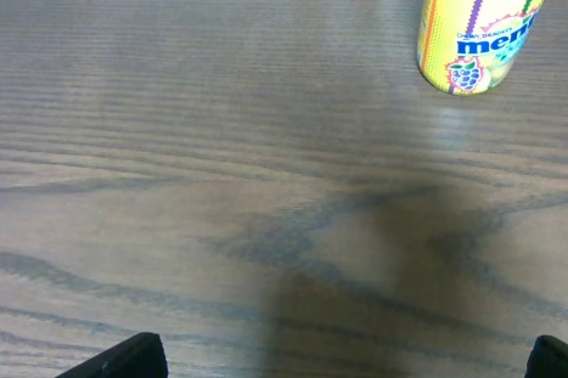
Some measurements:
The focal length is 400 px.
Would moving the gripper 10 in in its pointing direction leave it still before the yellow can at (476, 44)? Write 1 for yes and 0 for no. 0
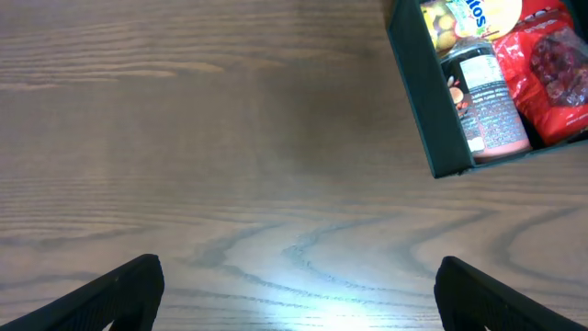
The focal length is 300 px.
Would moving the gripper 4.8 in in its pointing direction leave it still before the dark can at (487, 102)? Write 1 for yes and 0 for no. 1
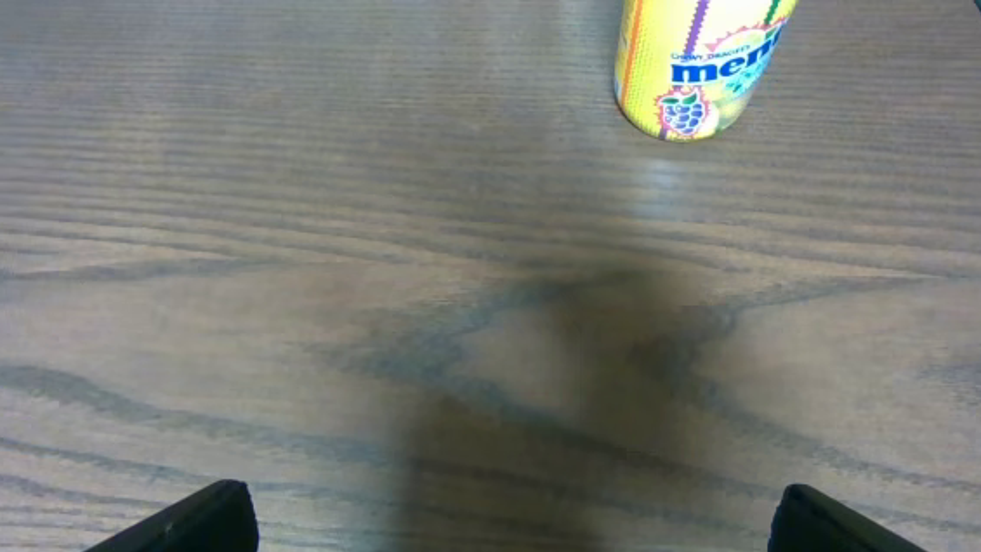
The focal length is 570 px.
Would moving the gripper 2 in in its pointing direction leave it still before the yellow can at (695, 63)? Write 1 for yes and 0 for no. 1
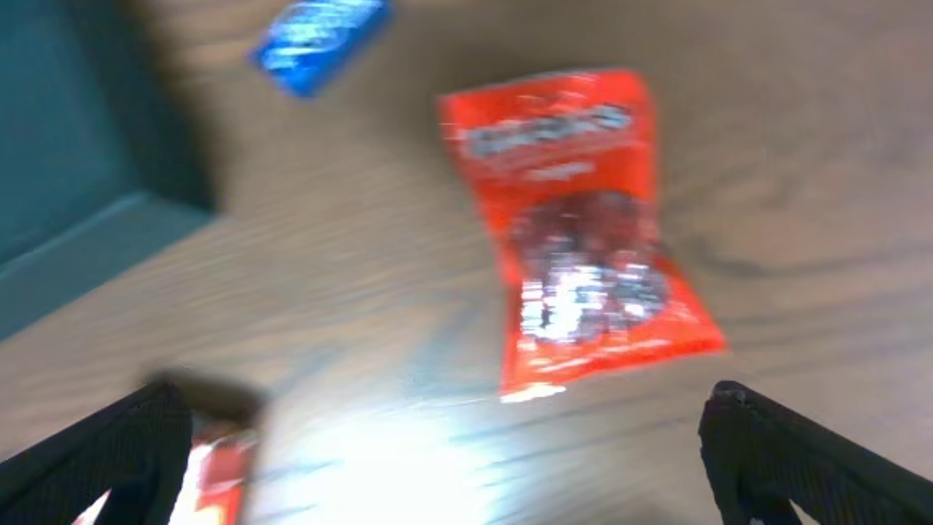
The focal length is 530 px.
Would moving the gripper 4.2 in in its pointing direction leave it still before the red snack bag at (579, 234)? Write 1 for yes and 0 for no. 1
